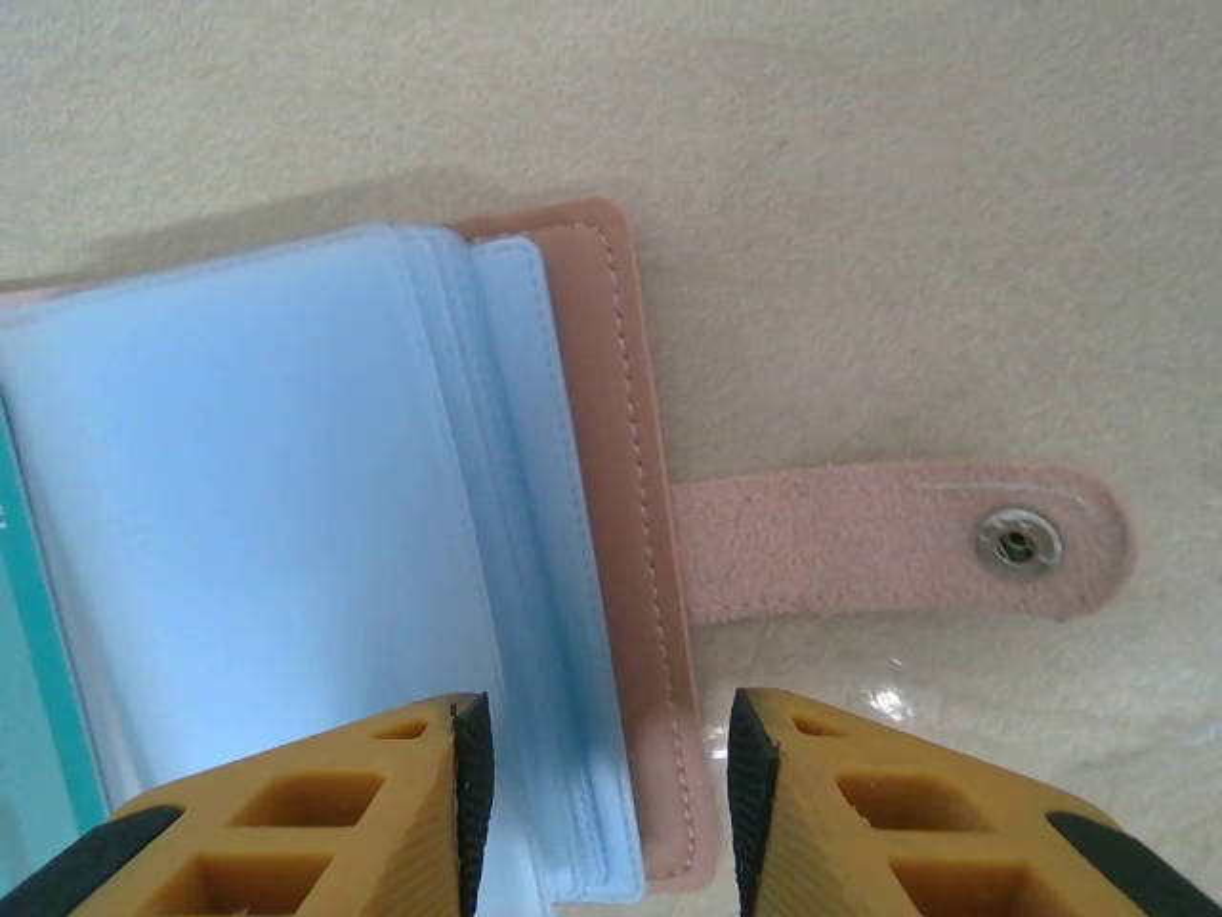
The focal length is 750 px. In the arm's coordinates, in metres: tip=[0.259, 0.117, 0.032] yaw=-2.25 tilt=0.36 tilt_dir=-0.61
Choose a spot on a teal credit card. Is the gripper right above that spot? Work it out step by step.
Teal credit card: pixel (52, 801)
Going straight down, the gripper lands at: (615, 674)
Offset right in the picture ≈ -0.090 m
Offset up in the picture ≈ -0.025 m
Picture right, in the arm's axes = (cos(yaw), sin(yaw)) = (cos(-2.25), sin(-2.25)) = (-0.628, -0.778)
Picture up, in the arm's axes = (-sin(yaw), cos(yaw)) = (0.778, -0.628)
Move = offset right × picture right + offset up × picture up = -0.090 × (-0.628, -0.778) + (-0.025) × (0.778, -0.628) = (0.037, 0.086) m
Goal = tip + move = (0.259, 0.117) + (0.037, 0.086) = (0.296, 0.203) m
Distance to move = √(0.037² + 0.086²) = 0.094 m
Lined up (within 0.02 m)? 0.094 ≥ 0.02, so no
